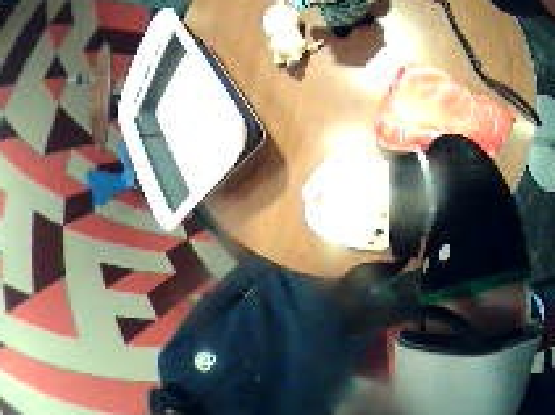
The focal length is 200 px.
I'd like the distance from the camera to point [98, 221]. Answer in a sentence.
The camera is 1555 mm from point [98, 221].

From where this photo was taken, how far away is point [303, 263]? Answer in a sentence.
It's about 387 mm away.

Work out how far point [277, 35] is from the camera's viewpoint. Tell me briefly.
Roughly 232 mm from the viewpoint.

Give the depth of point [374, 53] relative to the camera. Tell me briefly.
220 mm from the camera.

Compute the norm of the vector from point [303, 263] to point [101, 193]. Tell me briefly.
Somewhere around 1873 mm.

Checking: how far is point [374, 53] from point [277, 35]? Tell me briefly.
Close to 142 mm.

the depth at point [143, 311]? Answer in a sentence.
I'd estimate 1133 mm.

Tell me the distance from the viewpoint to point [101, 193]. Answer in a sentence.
I'd estimate 1398 mm.

